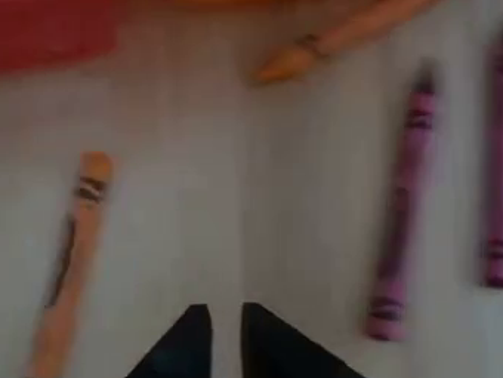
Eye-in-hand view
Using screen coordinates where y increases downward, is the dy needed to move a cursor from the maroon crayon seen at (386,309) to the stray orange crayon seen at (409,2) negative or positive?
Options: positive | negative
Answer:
negative
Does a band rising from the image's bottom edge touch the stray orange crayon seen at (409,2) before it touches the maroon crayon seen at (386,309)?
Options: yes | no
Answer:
no
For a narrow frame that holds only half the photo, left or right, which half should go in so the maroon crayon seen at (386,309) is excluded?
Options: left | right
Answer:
left
